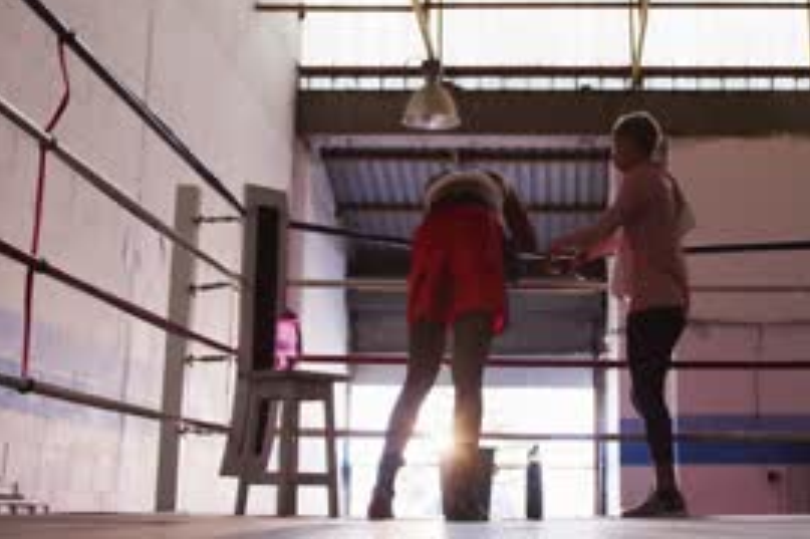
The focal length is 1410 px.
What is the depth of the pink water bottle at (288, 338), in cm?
651.2
